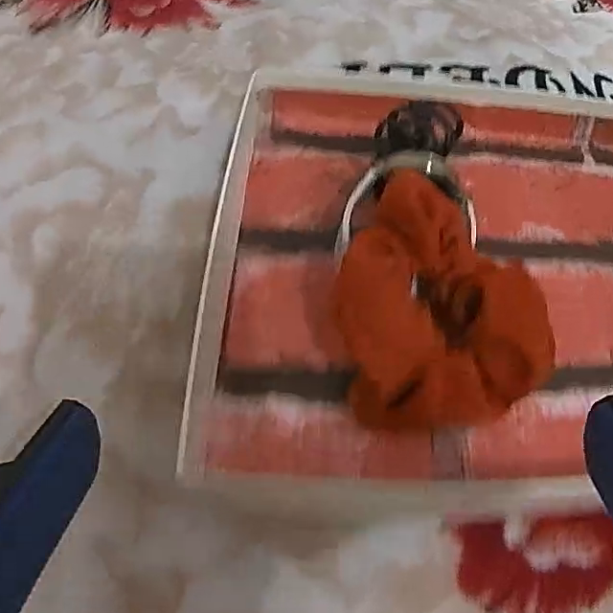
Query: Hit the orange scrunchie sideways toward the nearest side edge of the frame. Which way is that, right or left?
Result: right
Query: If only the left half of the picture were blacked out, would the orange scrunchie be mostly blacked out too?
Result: no
